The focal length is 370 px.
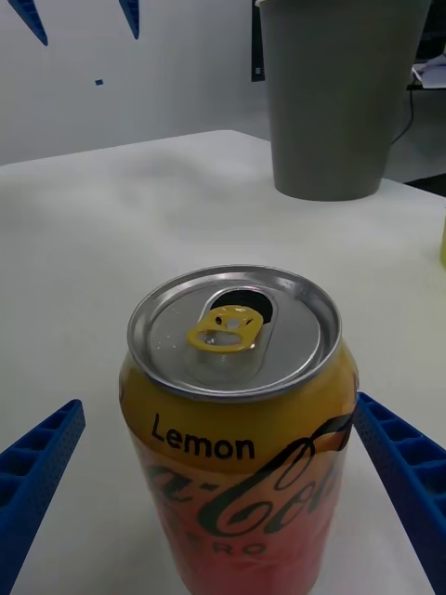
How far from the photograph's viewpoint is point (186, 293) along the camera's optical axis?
0.374 ft

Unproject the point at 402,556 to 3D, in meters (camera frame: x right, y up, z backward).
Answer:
(0.079, -0.110, -0.154)

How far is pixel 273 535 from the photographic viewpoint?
0.319 ft

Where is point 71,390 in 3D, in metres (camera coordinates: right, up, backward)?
(-0.099, -0.061, -0.244)

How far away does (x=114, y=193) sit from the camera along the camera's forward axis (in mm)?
620

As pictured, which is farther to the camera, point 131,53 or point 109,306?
point 131,53

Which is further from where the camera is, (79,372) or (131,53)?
(131,53)

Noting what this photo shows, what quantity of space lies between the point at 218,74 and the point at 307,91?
97.1 centimetres

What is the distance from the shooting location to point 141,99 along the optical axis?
1.197 meters

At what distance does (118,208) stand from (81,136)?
808 millimetres

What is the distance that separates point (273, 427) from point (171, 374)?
0.026 metres

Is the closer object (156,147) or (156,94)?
(156,147)

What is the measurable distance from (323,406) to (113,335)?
234mm

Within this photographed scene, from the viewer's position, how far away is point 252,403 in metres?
0.079

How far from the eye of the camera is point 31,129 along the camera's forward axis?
1.124 meters

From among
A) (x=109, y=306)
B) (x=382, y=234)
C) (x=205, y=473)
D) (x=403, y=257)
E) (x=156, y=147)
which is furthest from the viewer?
(x=156, y=147)

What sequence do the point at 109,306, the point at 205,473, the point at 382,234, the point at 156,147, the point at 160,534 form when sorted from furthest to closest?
the point at 156,147 → the point at 382,234 → the point at 109,306 → the point at 160,534 → the point at 205,473

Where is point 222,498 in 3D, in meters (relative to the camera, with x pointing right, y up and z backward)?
(0.001, -0.047, -0.086)

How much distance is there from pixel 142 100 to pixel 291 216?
961mm

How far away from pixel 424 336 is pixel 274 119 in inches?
15.08

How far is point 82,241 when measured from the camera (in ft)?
1.496

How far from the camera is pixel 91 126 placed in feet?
3.885

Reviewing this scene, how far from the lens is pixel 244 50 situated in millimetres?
1230
